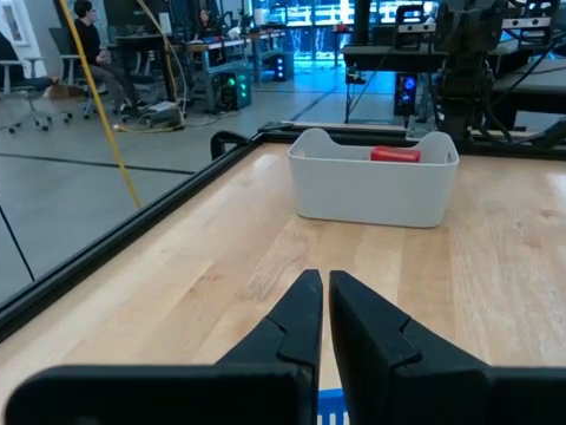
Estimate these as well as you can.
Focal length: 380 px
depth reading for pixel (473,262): 38.6 cm
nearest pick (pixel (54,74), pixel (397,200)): Pixel (397,200)
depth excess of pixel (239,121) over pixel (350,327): 388.8 cm
